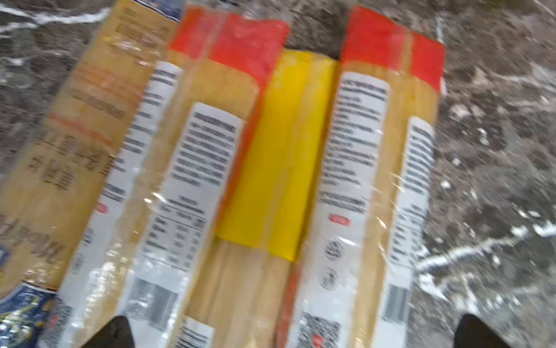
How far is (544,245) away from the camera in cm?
25.5

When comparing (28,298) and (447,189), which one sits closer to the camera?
(28,298)

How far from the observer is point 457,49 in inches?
11.26

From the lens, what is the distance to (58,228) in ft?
0.746

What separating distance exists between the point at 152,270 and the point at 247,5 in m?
0.212

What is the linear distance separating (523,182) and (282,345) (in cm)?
21.3

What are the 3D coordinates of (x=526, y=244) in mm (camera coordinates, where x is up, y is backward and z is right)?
(-48, -256, 183)

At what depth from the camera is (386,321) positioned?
218 millimetres

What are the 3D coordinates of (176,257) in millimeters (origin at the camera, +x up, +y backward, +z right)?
(-44, -213, -59)

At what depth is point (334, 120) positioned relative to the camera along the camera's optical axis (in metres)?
0.234

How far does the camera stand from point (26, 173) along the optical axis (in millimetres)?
235

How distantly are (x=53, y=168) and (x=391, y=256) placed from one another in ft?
0.735

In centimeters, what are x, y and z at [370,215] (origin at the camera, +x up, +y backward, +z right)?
(-2.3, -22.0, 5.8)

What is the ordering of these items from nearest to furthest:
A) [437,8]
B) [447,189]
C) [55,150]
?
1. [55,150]
2. [447,189]
3. [437,8]

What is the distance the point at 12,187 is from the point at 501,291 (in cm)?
33.7

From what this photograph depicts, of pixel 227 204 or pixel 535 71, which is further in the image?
pixel 535 71

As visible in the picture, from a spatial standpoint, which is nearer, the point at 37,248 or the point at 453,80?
the point at 37,248

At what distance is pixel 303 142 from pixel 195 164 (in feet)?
0.237

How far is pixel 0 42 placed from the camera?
0.945ft

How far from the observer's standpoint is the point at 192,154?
218 mm

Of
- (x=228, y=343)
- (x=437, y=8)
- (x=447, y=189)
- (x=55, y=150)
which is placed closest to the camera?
(x=228, y=343)

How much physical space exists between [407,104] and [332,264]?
0.373 feet

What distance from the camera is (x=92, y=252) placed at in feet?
0.713
